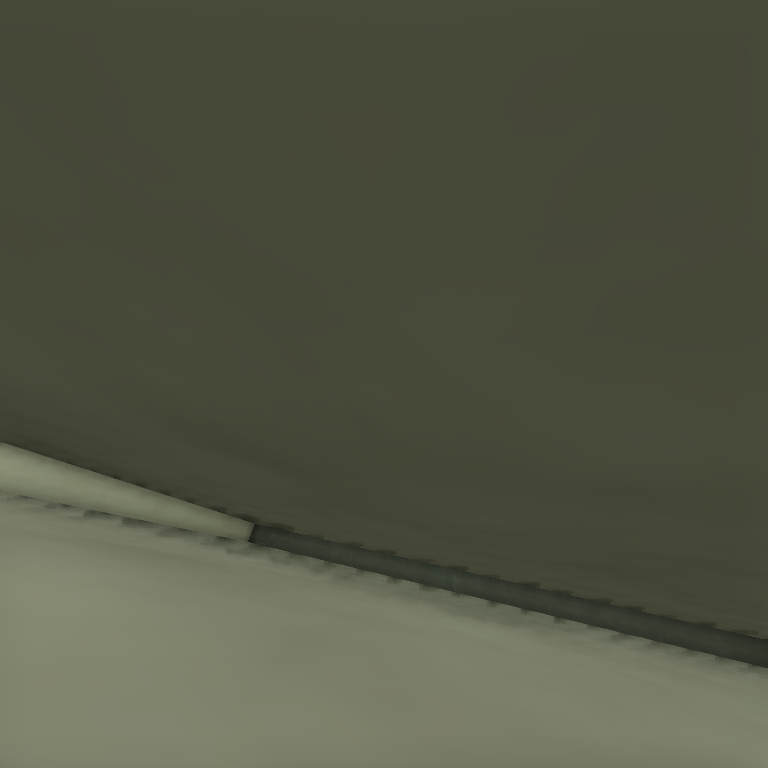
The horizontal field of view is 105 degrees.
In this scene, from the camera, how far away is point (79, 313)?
139 mm

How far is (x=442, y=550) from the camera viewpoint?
789 mm

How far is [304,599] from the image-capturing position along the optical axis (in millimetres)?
197

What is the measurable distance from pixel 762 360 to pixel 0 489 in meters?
1.265

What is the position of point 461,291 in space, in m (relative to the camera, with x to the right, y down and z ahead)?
(0.023, -0.027, 0.086)

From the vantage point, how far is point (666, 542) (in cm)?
27.2

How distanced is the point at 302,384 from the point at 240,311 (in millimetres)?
51

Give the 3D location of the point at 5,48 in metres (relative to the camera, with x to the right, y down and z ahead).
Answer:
(-0.077, -0.068, 0.059)

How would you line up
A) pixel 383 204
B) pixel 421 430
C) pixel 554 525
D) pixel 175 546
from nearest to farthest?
pixel 383 204
pixel 421 430
pixel 554 525
pixel 175 546

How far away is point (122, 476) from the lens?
848 millimetres

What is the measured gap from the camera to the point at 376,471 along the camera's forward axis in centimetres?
26.7

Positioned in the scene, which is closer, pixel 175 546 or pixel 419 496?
pixel 419 496

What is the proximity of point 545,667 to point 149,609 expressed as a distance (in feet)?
0.650

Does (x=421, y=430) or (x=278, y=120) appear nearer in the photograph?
(x=278, y=120)

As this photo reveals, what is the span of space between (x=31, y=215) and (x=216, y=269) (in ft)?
0.198

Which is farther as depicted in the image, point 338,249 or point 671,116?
point 338,249

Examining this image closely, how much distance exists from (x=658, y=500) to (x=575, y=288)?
0.650ft

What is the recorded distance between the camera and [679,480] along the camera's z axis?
160 millimetres

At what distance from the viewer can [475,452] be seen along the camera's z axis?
0.184m

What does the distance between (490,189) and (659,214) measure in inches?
1.38

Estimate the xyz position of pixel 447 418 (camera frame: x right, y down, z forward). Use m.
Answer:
(0.034, 0.018, 0.154)

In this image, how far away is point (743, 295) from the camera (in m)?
0.071

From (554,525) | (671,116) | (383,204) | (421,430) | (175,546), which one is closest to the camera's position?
(671,116)
